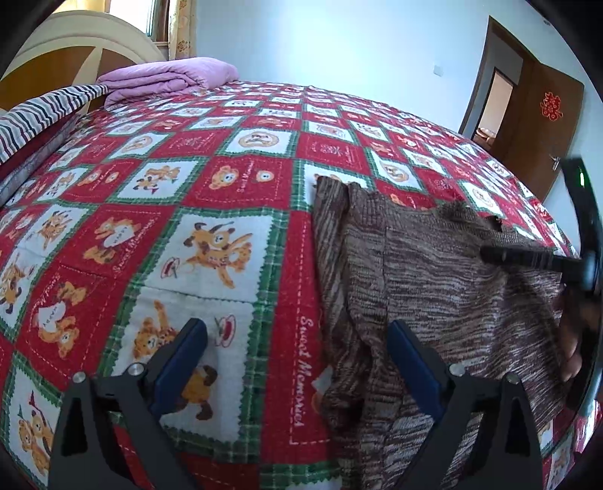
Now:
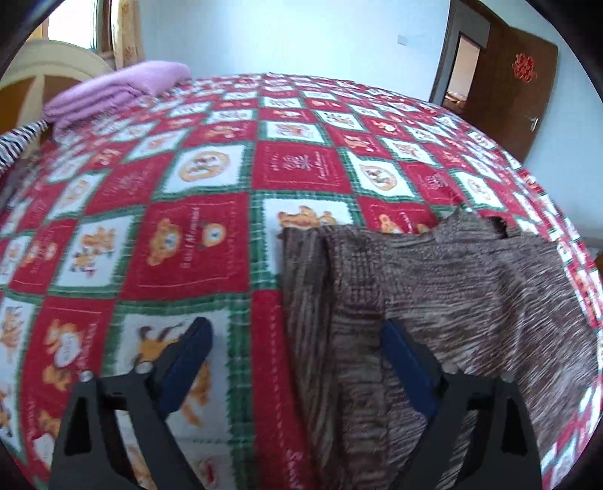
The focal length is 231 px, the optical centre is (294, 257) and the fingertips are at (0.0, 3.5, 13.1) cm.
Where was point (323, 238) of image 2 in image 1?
[346, 188]
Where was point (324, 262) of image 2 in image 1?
[345, 200]
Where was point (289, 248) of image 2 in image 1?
[321, 187]
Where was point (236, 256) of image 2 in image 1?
[281, 190]
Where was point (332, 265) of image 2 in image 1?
[350, 200]
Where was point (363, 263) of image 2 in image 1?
[372, 205]
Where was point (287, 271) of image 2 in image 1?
[318, 201]
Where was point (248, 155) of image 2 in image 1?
[293, 139]
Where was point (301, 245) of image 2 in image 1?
[330, 187]
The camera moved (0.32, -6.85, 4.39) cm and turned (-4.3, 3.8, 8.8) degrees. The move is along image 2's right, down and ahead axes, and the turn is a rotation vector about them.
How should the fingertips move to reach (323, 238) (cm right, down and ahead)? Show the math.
Same point in image 1: (346, 188)
Lens distortion: small
Without the rotation = (346, 188) rotated by (4.3, -3.8, -8.8) degrees = (319, 163)
Shift in y = 163 - 238 = -75 px
Pixels from centre = 163 - 257 = -94 px
Depth = (focal length × move down - pixels from centre × move ahead) / shift = (231 × (-6.85) - (-94) × 4.39) / (-75) = (-1582.35 - (-412.66)) / (-75) = -1169.69 / (-75) = 15.6 cm
Right of the camera = (x - centre x) × depth / focal length = (323 - 294) × 15.6 / 231 = 2.0 cm
Down from the camera = (y - centre y) × depth / focal length = (238 - 257) × 15.6 / 231 = -1.3 cm
From the fingertips = (right, down, depth) - fingertips = (2.0, -1.3, 15.6) - (0.0, 3.5, 13.1) = (2.0, -4.8, 2.5) cm
Between the fingers? no
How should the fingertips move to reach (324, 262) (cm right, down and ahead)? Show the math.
Same point in image 1: (345, 200)
Lens distortion: small
Without the rotation = (345, 200) rotated by (4.3, -3.8, -8.8) degrees = (319, 176)
Shift in y = 176 - 262 = -86 px
Pixels from centre = 176 - 257 = -81 px
Depth = (focal length × move down - pixels from centre × move ahead) / shift = (231 × (-6.85) - (-81) × 4.39) / (-86) = (-1582.35 - (-355.59)) / (-86) = -1226.76 / (-86) = 14.3 cm
Right of the camera = (x - centre x) × depth / focal length = (324 - 294) × 14.3 / 231 = 1.9 cm
Down from the camera = (y - centre y) × depth / focal length = (262 - 257) × 14.3 / 231 = 0.3 cm
From the fingertips = (right, down, depth) - fingertips = (1.9, 0.3, 14.3) - (0.0, 3.5, 13.1) = (1.9, -3.2, 1.2) cm
Between the fingers? no
